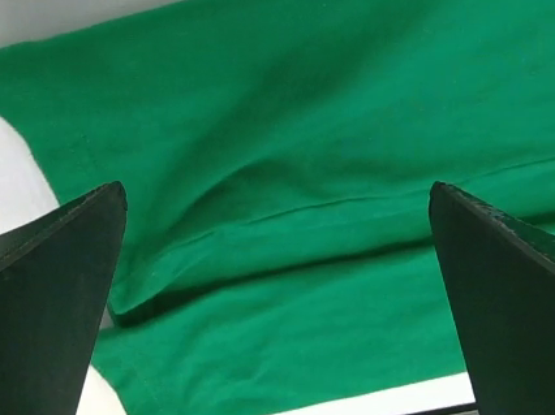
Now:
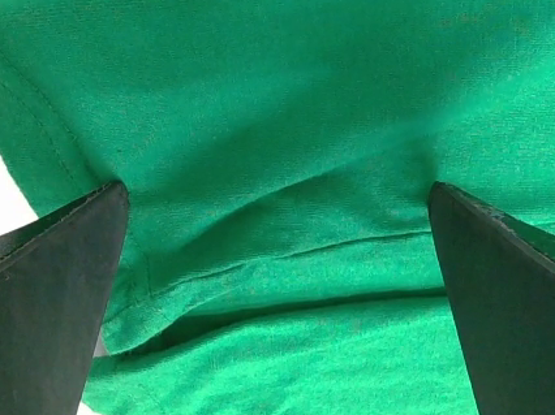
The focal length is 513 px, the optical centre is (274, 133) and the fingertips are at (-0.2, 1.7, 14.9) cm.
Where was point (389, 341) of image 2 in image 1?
[339, 301]
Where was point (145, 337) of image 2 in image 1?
[143, 298]
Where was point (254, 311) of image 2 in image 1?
[226, 279]
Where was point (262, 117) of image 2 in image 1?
[218, 118]
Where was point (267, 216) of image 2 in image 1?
[228, 191]
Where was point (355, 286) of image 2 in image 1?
[304, 251]
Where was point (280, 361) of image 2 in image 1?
[252, 325]
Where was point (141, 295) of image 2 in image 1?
[139, 264]
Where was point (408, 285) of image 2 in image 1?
[347, 249]
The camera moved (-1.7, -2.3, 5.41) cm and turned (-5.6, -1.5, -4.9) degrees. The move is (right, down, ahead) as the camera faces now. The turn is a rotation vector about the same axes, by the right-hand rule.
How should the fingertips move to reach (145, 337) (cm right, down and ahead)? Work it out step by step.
Match in image 1: (143, 298)
Lens distortion: small
With the camera's turn undone = (143, 298) rotated by (5.6, 1.5, 4.9) degrees = (149, 233)
Disparity in y = 233 - 337 = -104 px
Pixels from centre = 233 - 133 = 100 px
Depth = (focal length * move down - pixels from centre * move ahead) / disparity = (513 * (-2.3) - 100 * 5.41) / (-104) = (-1179.9 - 541) / (-104) = -1720.9 / (-104) = 16.5 cm
Right of the camera = (x - centre x) * depth / focal length = (145 - 274) * 16.5 / 513 = -4.1 cm
Down from the camera = (y - centre y) * depth / focal length = (337 - 133) * 16.5 / 513 = 6.6 cm
From the fingertips = (right, down, depth) - fingertips = (-4.1, 6.6, 16.5) - (-0.2, 1.7, 14.9) = (-3.9, 4.9, 1.6) cm
Between the fingers? no
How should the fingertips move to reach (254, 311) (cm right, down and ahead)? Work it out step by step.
Match in image 1: (226, 279)
Lens distortion: small
With the camera's turn undone = (226, 279) rotated by (5.6, 1.5, 4.9) degrees = (231, 222)
Disparity in y = 222 - 311 = -89 px
Pixels from centre = 222 - 133 = 89 px
Depth = (focal length * move down - pixels from centre * move ahead) / disparity = (513 * (-2.3) - 89 * 5.41) / (-89) = (-1179.9 - 481.49) / (-89) = -1661.39 / (-89) = 18.7 cm
Right of the camera = (x - centre x) * depth / focal length = (254 - 274) * 18.7 / 513 = -0.7 cm
Down from the camera = (y - centre y) * depth / focal length = (311 - 133) * 18.7 / 513 = 6.5 cm
From the fingertips = (right, down, depth) - fingertips = (-0.7, 6.5, 18.7) - (-0.2, 1.7, 14.9) = (-0.5, 4.8, 3.8) cm
Between the fingers? no
